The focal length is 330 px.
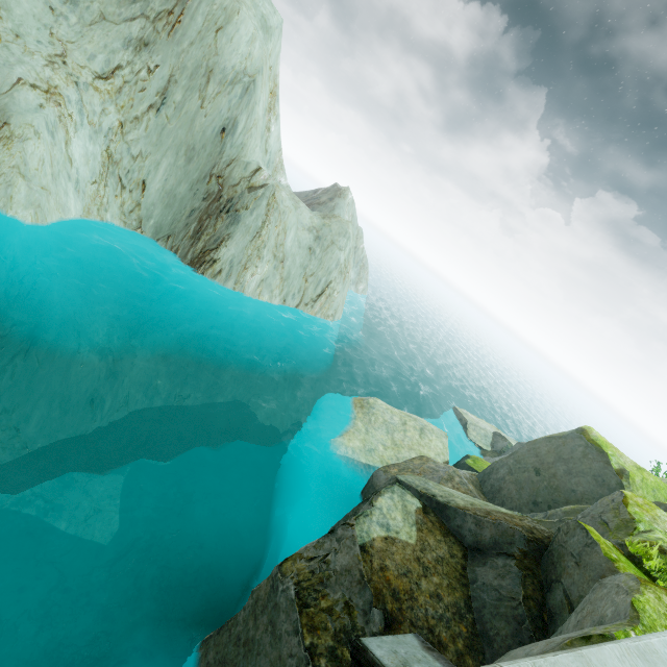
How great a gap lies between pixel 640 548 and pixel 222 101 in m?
22.3

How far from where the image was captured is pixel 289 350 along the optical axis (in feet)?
79.3

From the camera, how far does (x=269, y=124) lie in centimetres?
2242

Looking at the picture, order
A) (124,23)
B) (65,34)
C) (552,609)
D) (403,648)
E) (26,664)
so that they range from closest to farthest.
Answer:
(403,648), (552,609), (26,664), (65,34), (124,23)

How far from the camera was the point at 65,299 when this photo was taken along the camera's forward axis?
570 inches

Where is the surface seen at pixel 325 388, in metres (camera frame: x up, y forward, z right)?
(-4.87, 29.69, -0.70)

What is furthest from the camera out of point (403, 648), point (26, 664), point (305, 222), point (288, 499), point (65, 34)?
point (305, 222)

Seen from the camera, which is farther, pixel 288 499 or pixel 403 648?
pixel 288 499

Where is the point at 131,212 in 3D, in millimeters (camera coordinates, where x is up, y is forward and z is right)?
(6479, 17797, -10762)

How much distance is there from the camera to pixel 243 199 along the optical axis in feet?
61.3

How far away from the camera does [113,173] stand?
54.6 ft

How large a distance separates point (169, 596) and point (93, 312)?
12370 mm

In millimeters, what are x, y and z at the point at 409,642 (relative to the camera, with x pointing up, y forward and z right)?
(-3125, 3373, 764)

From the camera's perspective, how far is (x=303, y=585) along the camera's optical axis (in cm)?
525

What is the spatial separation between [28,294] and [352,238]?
747 inches

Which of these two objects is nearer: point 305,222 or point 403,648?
point 403,648

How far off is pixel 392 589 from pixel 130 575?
8.67 m

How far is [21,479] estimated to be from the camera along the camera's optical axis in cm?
1400

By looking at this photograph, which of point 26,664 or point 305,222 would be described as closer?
point 26,664

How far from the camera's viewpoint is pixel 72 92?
1428 cm

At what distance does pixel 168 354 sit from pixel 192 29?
16.4 metres

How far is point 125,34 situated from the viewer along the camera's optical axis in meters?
15.6

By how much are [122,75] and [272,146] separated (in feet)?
31.0
